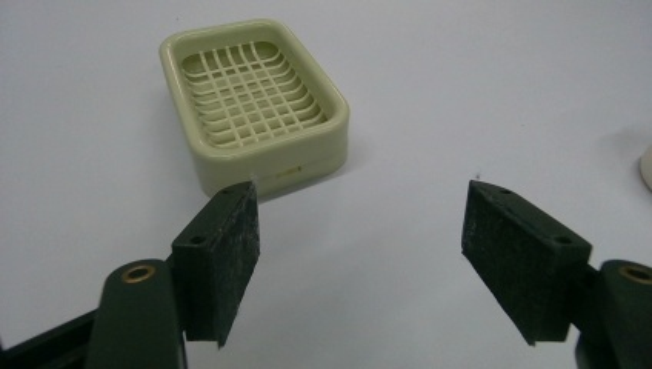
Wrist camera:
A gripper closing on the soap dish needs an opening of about 82 mm.
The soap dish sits 201 mm from the camera.
